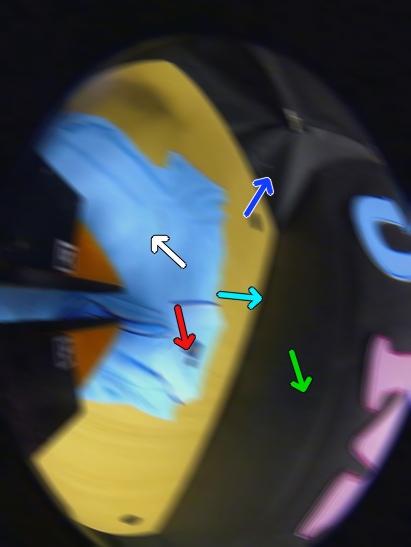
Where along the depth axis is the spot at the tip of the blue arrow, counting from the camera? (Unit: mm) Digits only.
647
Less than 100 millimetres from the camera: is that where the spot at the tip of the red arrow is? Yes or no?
No.
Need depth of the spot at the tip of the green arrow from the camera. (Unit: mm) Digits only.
228
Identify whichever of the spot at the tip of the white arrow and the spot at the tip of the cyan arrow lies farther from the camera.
spot at the tip of the cyan arrow
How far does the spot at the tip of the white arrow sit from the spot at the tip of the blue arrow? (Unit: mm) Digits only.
659
